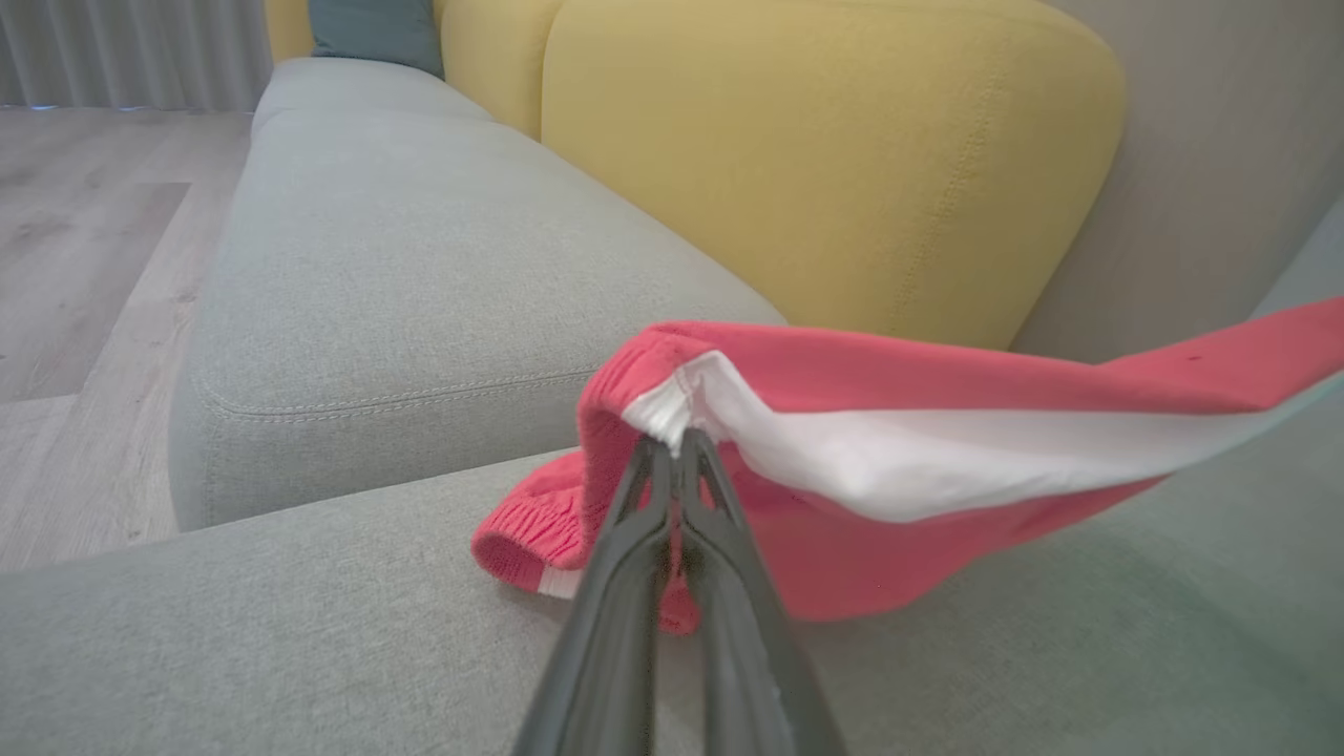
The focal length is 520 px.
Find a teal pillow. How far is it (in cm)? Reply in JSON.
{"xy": [375, 29], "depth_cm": 186.8}
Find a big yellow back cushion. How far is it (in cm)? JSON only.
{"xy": [865, 143], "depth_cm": 52.3}
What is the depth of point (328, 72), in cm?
146.6
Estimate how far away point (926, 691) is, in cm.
18.5
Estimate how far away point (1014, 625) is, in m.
0.215
